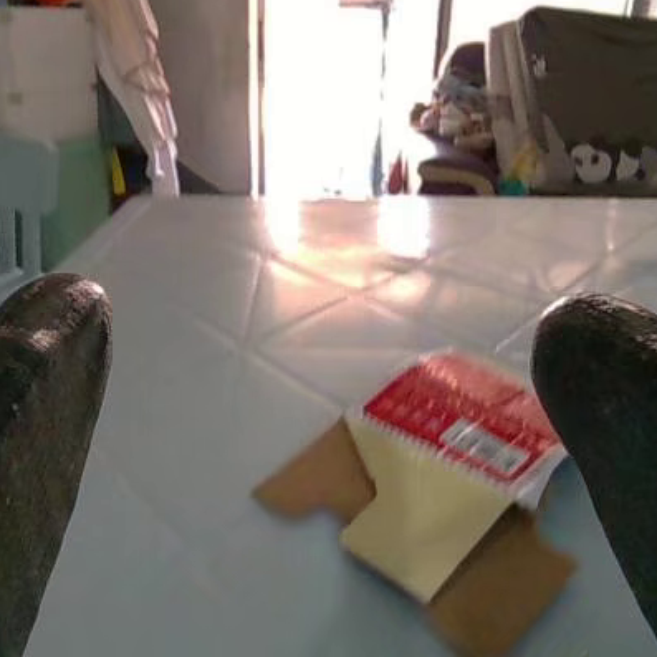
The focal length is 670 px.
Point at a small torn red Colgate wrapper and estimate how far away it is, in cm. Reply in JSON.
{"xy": [454, 404], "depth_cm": 30.3}
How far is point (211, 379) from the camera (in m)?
0.371
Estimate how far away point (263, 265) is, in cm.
54.8
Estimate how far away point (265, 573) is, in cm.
23.9
